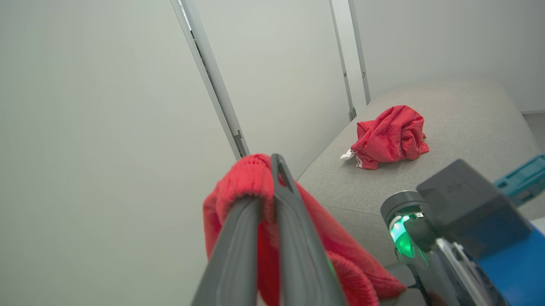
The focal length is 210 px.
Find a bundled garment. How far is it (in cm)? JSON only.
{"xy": [389, 136], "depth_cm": 48.5}
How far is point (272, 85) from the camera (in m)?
0.940
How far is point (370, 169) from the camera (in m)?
0.532
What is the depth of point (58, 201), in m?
0.419
